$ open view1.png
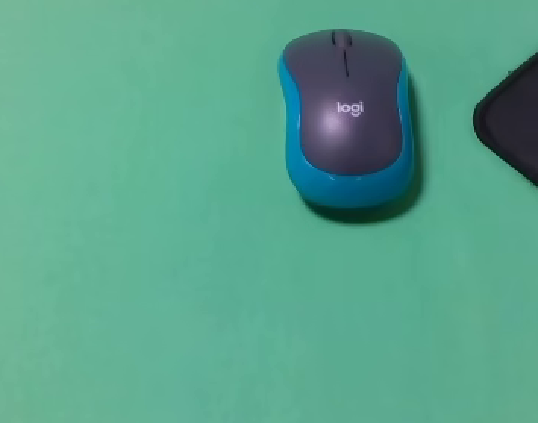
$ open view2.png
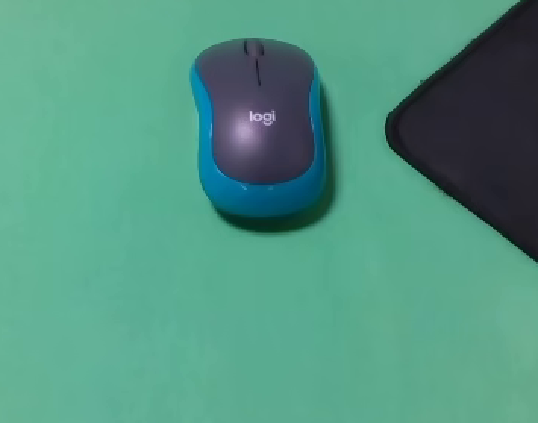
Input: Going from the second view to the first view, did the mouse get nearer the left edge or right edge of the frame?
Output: Right edge.
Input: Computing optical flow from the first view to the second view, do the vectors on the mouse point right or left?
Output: Left.
